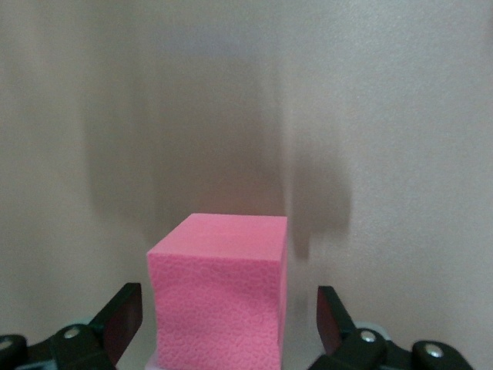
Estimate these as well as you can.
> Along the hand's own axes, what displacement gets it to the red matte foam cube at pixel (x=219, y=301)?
left 0.2 cm; up 1.7 cm; back 3.6 cm
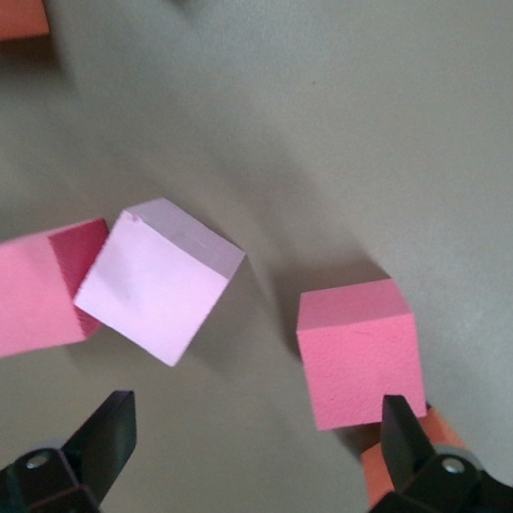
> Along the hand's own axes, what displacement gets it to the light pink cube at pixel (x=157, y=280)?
left 5.5 cm; up 4.6 cm; forward 5.4 cm
